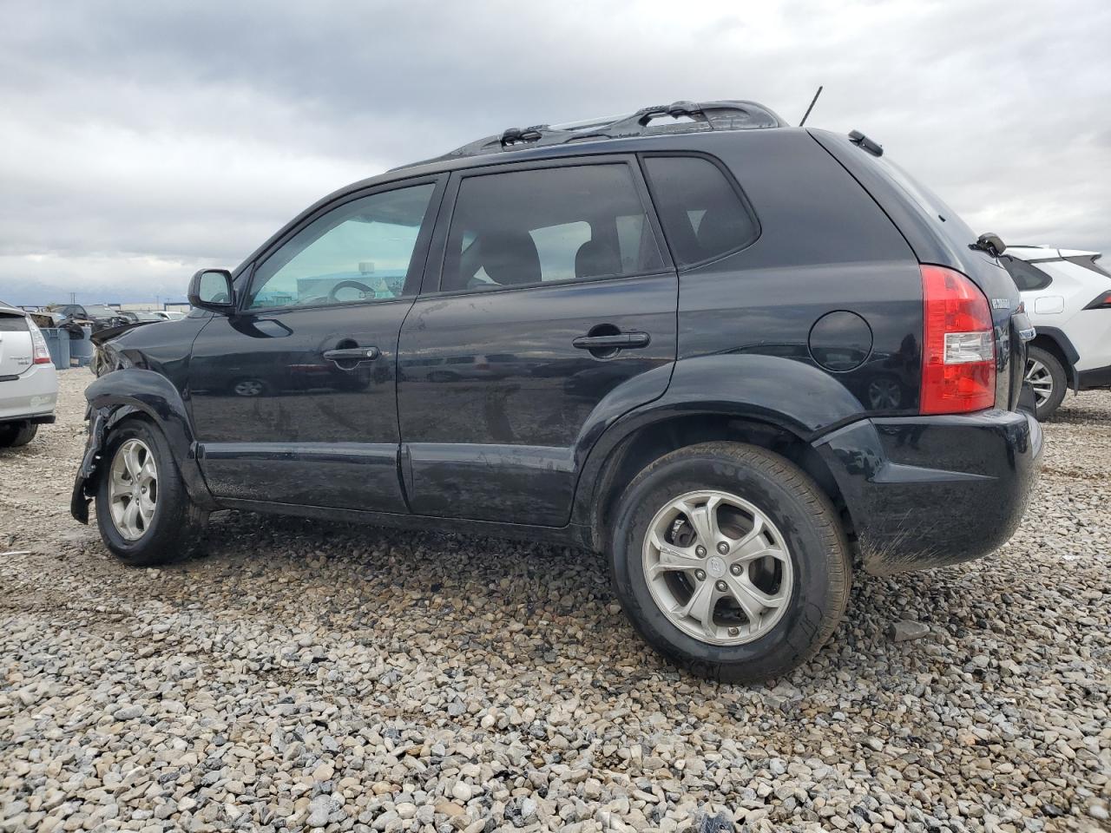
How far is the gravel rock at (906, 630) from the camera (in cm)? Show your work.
Opposite edges: (888, 632), (929, 627)
True size ≈ 15.3 cm
Apparent size = √((929 - 888)² + (632 - 627)²) = 41 px
Focal length ≈ 790 px
Distance = focal length · true size / apparent size = 790 · 15.3 / 41 = 294.8 cm
